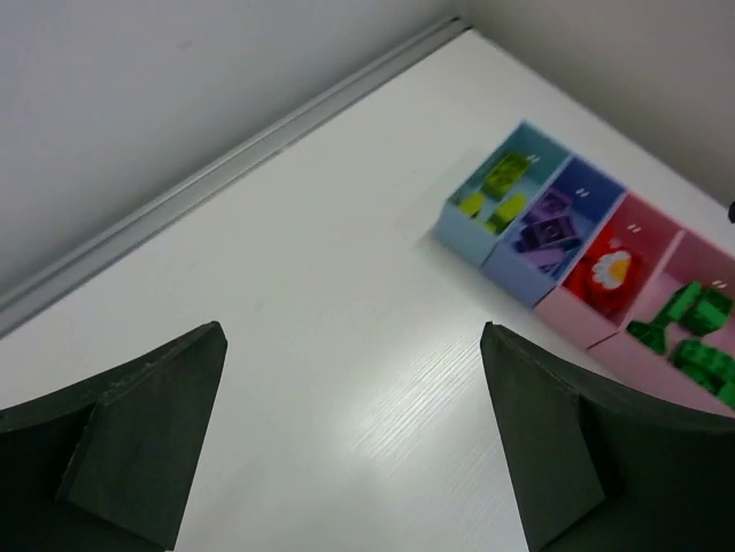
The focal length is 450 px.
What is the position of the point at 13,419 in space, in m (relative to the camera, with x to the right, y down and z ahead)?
(-0.059, 0.023, 0.073)

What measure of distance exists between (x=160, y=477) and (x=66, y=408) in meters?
0.035

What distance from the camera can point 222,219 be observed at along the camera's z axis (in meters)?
0.548

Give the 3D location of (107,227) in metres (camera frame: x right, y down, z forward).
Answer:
(-0.325, -0.061, 0.549)

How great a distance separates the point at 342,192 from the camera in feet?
1.890

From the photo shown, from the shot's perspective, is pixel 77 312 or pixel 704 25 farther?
pixel 704 25

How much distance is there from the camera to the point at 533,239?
52.4 centimetres

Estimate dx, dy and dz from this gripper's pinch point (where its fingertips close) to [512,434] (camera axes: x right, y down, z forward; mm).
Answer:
(44, 23, -30)

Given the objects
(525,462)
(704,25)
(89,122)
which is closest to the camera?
(525,462)

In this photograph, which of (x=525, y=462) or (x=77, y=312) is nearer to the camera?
(x=525, y=462)

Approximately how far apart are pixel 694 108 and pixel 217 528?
2.534ft

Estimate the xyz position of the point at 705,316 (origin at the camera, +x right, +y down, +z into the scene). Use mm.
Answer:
(374, 45, 499)

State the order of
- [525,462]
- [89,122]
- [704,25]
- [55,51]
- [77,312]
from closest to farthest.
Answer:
[525,462] < [55,51] < [89,122] < [77,312] < [704,25]

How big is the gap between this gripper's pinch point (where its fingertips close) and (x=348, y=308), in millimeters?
361

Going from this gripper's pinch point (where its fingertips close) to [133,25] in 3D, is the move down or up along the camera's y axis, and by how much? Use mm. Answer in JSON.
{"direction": "up", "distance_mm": 254}

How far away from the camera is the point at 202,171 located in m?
0.577

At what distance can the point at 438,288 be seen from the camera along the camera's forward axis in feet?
1.733

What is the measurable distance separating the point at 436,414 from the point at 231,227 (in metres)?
0.322

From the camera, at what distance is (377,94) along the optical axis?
0.653 metres

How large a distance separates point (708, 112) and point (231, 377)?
699 millimetres

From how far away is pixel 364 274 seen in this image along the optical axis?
529 mm

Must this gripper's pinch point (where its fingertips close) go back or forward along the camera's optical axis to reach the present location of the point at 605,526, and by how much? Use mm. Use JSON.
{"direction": "back", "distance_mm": 75}

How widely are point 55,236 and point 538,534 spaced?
1.899ft

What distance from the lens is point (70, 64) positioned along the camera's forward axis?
402 mm

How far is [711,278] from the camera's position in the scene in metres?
0.521

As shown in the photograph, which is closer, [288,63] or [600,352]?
[600,352]

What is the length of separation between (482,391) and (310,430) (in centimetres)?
18.5
